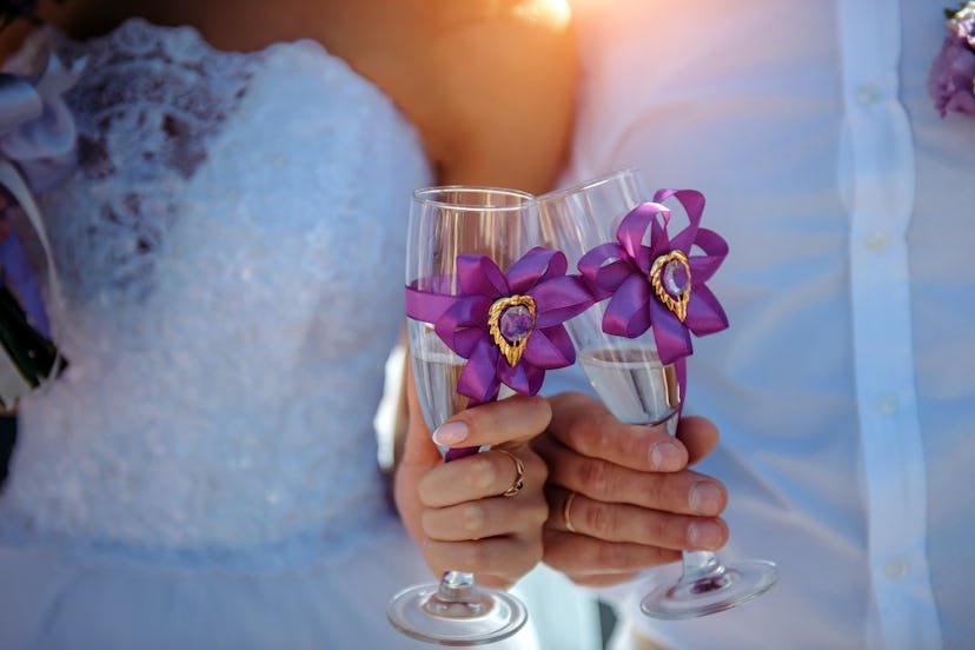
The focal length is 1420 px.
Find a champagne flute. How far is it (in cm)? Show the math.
Position in the image: (440, 377)
Edges: (451, 642), (462, 186)
Size in the image = √((462 − 451)² + (642 − 186)²) = 456 px
Actual size ≈ 22.4 cm
Distance from the camera = focal length × actual size / size in the image = 1420 × 22.4 / 456 = 69.8 cm
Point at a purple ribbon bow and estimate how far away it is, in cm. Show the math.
Position in the image: (505, 322)
Edges: (456, 352), (578, 277)
Size in the image = √((578 − 456)² + (352 − 277)²) = 143 px
Actual size ≈ 6.8 cm
Distance from the camera = focal length × actual size / size in the image = 1420 × 6.8 / 143 = 67.5 cm
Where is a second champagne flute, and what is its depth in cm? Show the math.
Position in the image: (649, 338)
Edges: (610, 176), (712, 610)
Size in the image = √((712 − 610)² + (610 − 176)²) = 446 px
Actual size ≈ 22.4 cm
Distance from the camera = focal length × actual size / size in the image = 1420 × 22.4 / 446 = 71.3 cm
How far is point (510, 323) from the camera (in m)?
0.675
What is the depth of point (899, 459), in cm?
82.8
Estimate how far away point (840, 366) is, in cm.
86.7
